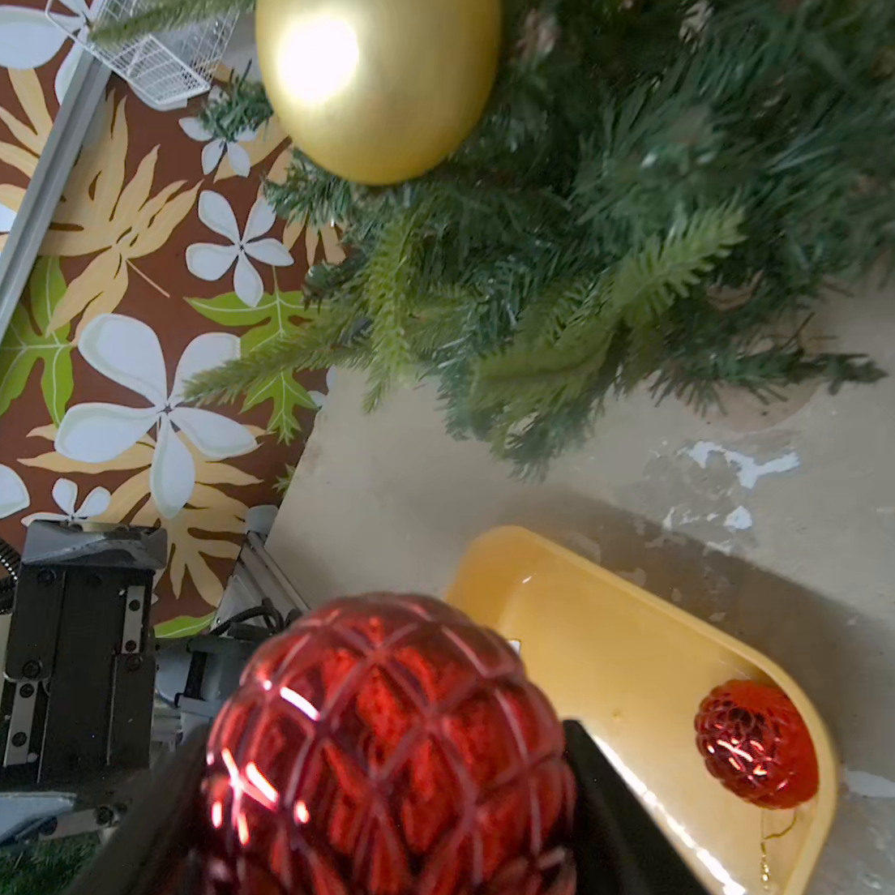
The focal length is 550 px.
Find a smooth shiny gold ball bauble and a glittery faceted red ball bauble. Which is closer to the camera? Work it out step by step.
Smooth shiny gold ball bauble: at (378, 36), depth ≈ 11.3 cm
Glittery faceted red ball bauble: at (390, 786), depth ≈ 6.4 cm
Depths: 6.4 < 11.3
Closer to the camera: glittery faceted red ball bauble
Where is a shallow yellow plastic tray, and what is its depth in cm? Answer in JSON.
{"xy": [622, 658], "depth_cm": 37.3}
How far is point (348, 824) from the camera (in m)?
0.063
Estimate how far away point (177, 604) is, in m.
0.828
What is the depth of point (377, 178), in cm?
13.6
